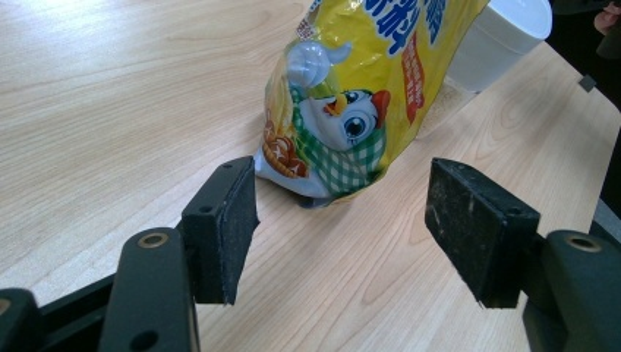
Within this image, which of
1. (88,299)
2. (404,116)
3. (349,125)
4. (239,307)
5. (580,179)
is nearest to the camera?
(88,299)

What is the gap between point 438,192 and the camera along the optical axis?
100 mm

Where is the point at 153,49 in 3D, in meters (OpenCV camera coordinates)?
(-0.110, -0.089, 0.221)

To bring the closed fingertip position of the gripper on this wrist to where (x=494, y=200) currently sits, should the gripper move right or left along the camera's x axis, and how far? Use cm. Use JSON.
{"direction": "right", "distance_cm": 3.5}

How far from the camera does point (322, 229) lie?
20.5 cm

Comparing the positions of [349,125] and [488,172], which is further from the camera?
[488,172]

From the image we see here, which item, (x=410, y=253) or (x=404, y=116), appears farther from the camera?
(x=410, y=253)

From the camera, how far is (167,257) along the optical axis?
0.063 metres

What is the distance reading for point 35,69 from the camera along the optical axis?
0.185 m

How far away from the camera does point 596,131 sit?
1.358 feet

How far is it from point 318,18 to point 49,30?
17.5 centimetres

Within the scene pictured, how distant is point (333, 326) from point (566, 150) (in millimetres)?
356

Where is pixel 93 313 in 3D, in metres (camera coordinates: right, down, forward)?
(-0.043, 0.027, 0.062)

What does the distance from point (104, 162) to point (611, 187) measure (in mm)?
1610

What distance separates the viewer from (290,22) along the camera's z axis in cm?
29.0

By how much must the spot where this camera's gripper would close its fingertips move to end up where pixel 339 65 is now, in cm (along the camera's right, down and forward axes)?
(0.4, -5.4, 3.7)

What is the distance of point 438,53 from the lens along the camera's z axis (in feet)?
0.329

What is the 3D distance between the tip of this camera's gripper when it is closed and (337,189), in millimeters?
51

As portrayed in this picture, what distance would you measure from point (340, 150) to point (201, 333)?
11.2 cm

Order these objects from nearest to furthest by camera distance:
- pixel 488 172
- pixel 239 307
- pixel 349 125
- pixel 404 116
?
pixel 404 116 → pixel 349 125 → pixel 239 307 → pixel 488 172

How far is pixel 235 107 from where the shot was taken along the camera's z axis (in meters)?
0.224

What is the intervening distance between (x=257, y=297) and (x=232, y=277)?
100 millimetres

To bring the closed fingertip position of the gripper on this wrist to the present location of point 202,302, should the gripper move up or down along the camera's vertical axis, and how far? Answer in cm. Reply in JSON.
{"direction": "down", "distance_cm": 2.8}

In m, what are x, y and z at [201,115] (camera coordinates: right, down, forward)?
(-0.072, -0.041, 0.211)

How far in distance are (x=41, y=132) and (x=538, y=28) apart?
0.289 m

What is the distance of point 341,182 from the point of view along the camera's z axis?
15.8cm
